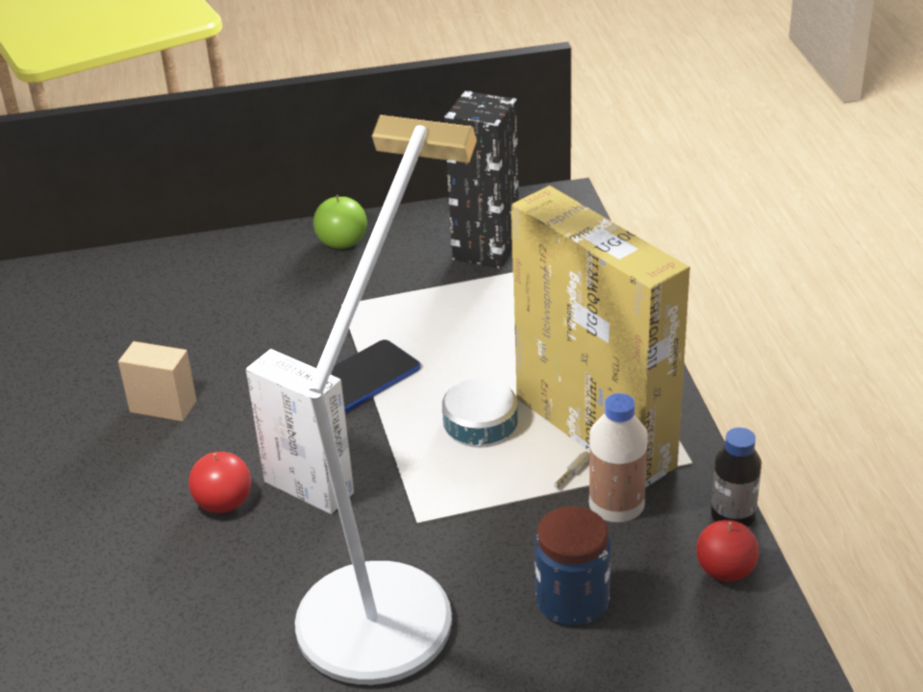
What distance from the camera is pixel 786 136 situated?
3.591m

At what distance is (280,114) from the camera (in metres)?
2.123

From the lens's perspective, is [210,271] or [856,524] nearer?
[210,271]

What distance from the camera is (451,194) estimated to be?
191.0 cm

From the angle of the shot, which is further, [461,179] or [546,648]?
[461,179]

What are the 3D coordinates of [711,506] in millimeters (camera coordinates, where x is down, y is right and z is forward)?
(167, 261, 1575)

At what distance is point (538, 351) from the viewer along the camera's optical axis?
1.660 metres

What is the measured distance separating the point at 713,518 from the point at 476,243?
0.539 m

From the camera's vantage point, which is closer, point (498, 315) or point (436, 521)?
point (436, 521)

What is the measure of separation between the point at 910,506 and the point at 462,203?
1128 mm

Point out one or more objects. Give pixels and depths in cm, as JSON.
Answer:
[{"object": "jar", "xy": [572, 565], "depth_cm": 141.9}, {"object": "can", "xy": [480, 411], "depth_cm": 167.3}]

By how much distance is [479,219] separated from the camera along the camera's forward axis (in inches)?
75.47

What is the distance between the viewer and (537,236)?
1566 millimetres

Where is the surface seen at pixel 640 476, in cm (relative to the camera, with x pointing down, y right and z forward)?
(13.4, 18.4, 155.3)

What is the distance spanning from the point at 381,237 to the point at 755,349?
5.830 ft

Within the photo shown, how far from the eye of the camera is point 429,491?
5.334 ft

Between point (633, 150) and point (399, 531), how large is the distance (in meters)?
2.148

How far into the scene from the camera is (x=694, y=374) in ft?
9.527
